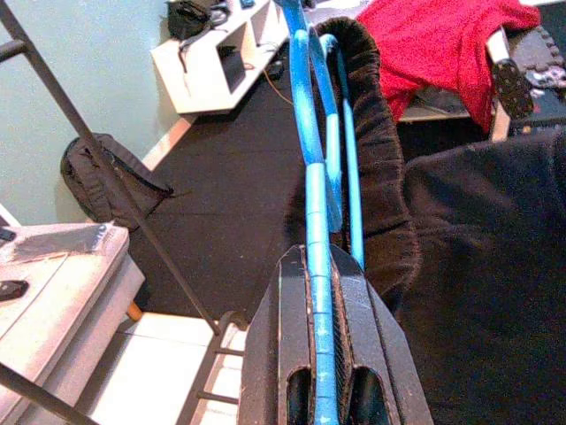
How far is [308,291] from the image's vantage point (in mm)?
79

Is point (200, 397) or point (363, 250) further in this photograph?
point (200, 397)

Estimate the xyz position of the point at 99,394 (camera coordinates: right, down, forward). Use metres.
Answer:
(-0.504, 0.523, 1.001)

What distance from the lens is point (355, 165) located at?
14.1 cm

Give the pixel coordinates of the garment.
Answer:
(477, 230)

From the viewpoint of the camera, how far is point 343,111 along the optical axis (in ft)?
0.535

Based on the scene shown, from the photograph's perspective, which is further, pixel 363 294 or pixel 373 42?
pixel 373 42

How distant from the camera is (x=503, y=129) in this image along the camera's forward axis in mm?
1243

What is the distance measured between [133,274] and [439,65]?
1.097 meters

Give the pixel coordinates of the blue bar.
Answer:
[305,133]

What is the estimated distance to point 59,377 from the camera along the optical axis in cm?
81.1

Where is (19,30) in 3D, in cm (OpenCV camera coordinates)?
(-36.7, -25.0, 50.9)

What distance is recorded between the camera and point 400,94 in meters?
1.102

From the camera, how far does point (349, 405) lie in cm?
6.8

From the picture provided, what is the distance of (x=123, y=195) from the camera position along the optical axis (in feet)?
2.090

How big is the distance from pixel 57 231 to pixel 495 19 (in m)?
1.373

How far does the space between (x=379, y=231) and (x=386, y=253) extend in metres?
0.010

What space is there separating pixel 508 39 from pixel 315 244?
1.303 meters

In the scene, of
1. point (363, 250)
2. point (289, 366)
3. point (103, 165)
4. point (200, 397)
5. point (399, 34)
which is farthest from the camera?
point (399, 34)
